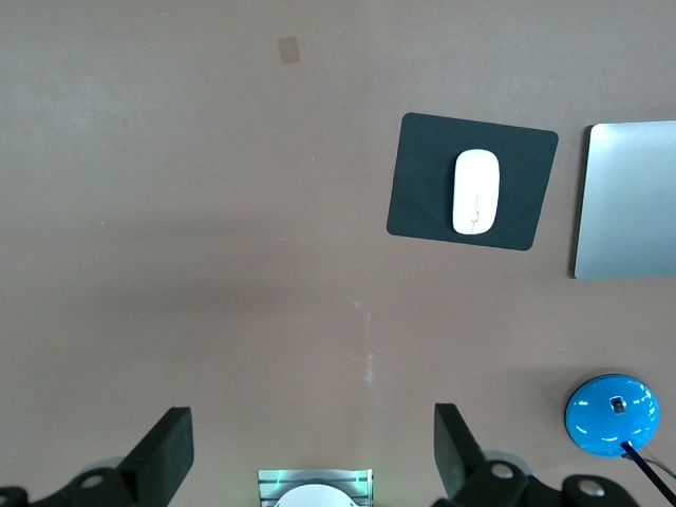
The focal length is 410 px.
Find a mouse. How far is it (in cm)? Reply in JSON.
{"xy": [477, 166], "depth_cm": 52.8}
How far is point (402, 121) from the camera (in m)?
0.532
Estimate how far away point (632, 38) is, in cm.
50.2
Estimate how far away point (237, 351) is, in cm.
62.4
